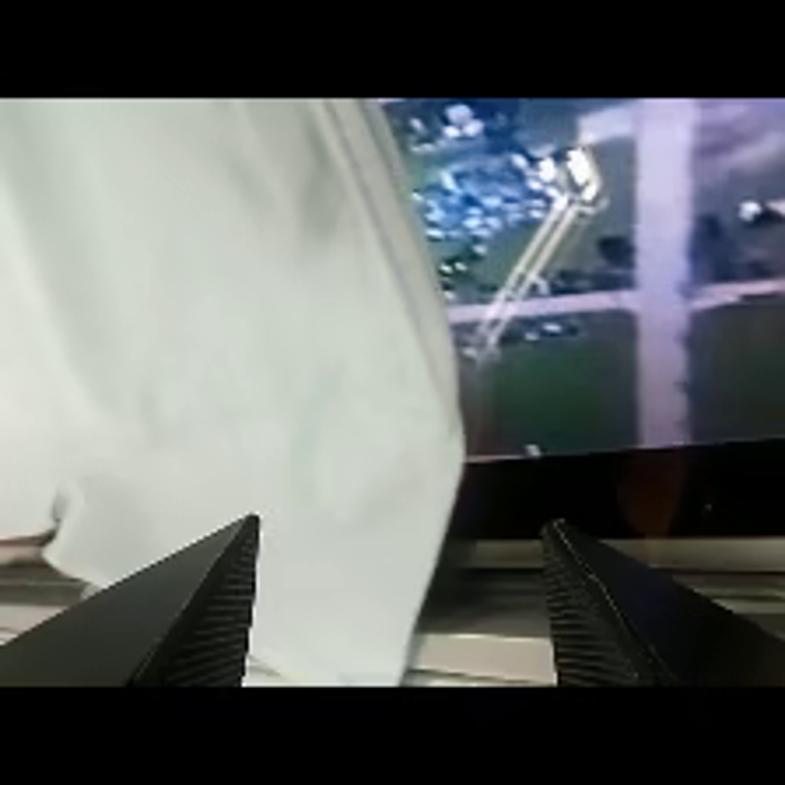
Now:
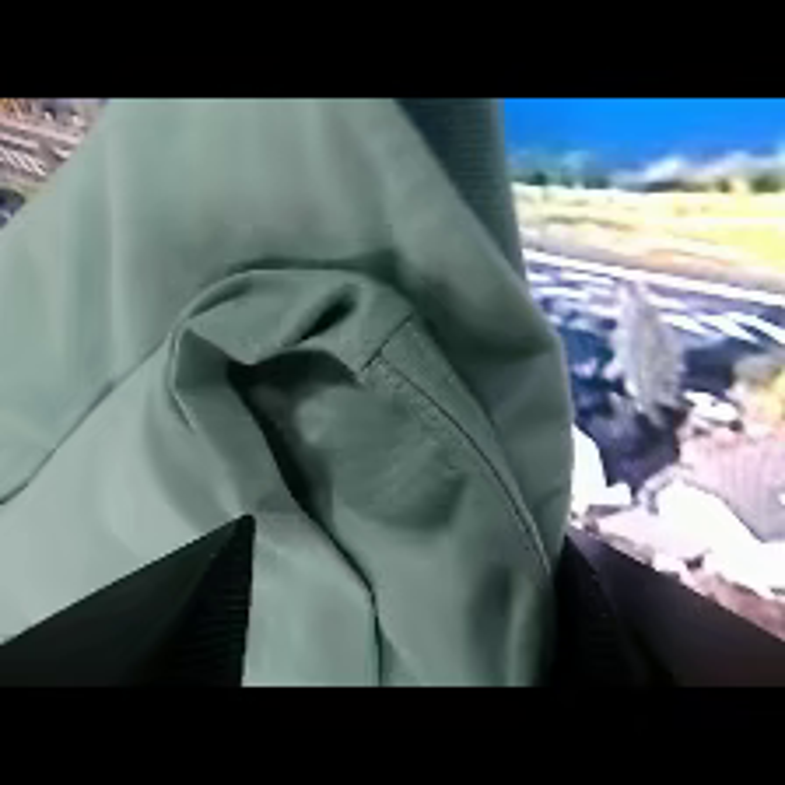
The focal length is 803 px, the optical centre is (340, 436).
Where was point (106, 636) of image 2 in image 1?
on the gripper
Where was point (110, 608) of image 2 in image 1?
on the gripper
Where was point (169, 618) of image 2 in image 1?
on the gripper
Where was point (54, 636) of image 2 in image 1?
on the gripper
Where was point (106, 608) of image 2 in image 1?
on the gripper
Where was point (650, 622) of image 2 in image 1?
on the gripper
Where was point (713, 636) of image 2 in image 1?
on the gripper
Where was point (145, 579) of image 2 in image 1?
on the gripper
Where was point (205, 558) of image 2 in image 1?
on the gripper
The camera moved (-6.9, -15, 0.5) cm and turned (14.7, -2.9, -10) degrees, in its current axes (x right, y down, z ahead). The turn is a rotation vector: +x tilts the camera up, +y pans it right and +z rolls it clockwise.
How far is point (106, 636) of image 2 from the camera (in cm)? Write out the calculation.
Match in image 1: it moves with the camera, so can't triangulate
Estimated depth ≈ 11.6 cm
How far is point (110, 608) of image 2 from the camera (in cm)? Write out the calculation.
Match in image 1: it moves with the camera, so can't triangulate
Estimated depth ≈ 12.5 cm
